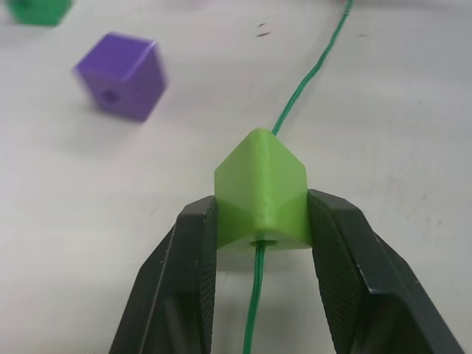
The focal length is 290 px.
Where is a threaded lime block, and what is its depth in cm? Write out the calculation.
Location: (262, 190)
Edge pixels: (257, 129), (264, 242)
Apparent span = √((264 − 257)² + (242 − 129)²) = 113 px
True span ≈ 3.3 cm
Depth = focal length × true span ÷ apparent span = 290 × 3.3 ÷ 113 = 8.5 cm
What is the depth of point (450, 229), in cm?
11.9
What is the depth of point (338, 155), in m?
0.138
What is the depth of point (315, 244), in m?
0.088
